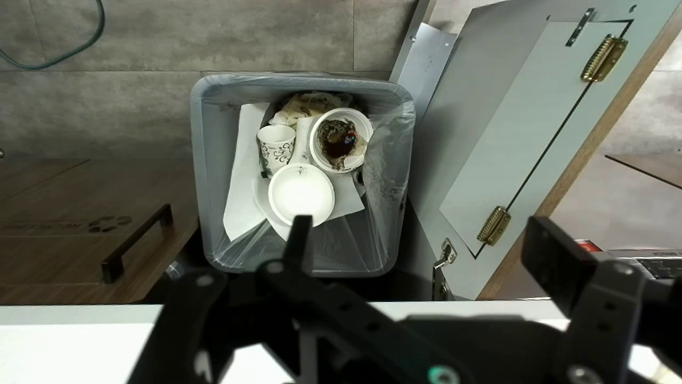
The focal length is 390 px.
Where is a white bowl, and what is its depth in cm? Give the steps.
Pixel: (301, 188)
Opposite edges: (268, 193), (334, 195)
Size in pixels = √((334 − 268)² + (195 − 193)²) = 66 px
Actual size ≈ 15.5 cm
Distance = focal length × actual size ÷ size in pixels = 390 × 15.5 ÷ 66 = 91.6 cm
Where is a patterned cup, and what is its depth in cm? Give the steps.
Pixel: (275, 135)
Opposite edges: (274, 125), (282, 166)
Size in pixels = √((282 − 274)² + (166 − 125)²) = 42 px
Actual size ≈ 10.0 cm
Distance = focal length × actual size ÷ size in pixels = 390 × 10.0 ÷ 42 = 92.9 cm
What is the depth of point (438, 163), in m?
0.787
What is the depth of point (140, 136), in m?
1.247
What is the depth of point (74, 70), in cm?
117.1
